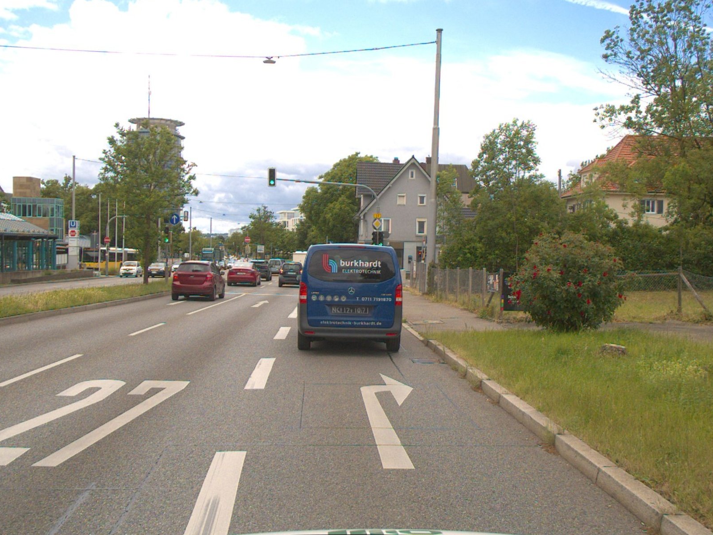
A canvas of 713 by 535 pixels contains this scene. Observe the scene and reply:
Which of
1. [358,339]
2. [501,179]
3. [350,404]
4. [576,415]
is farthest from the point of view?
[501,179]

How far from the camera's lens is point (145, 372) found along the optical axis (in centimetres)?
1011

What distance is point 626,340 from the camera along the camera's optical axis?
440 inches

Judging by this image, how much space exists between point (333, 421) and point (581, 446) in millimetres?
2466

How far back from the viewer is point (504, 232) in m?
31.8

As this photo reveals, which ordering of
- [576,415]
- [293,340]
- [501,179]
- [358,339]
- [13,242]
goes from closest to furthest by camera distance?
[576,415] → [358,339] → [293,340] → [501,179] → [13,242]

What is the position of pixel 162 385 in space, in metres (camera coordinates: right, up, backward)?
(-2.42, -1.41, -8.95)

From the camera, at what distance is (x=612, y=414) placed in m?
6.59

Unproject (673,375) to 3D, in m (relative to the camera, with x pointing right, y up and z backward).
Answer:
(3.46, -1.13, -7.92)

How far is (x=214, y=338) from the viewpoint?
14.6m

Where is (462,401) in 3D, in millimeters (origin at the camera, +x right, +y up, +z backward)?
(1227, -1476, -8367)

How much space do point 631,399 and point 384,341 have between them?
604cm

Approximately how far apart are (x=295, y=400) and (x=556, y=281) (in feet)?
20.6

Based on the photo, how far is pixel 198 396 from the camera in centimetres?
839

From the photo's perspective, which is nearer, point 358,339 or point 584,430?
point 584,430

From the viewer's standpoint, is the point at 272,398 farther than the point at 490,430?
Yes

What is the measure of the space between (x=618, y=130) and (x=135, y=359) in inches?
1381

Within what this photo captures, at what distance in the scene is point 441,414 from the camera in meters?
7.59

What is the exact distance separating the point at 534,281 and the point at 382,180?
66236mm

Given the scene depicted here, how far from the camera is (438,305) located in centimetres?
2566

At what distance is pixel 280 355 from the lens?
40.1 feet

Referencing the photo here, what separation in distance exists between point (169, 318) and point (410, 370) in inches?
391

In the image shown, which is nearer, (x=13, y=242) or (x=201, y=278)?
(x=201, y=278)
